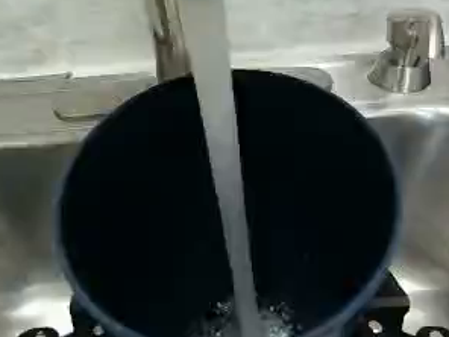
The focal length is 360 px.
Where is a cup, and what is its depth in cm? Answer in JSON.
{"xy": [138, 220], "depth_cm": 13.5}
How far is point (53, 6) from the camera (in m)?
0.35
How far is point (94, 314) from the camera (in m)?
0.08
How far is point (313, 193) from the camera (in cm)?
13.7
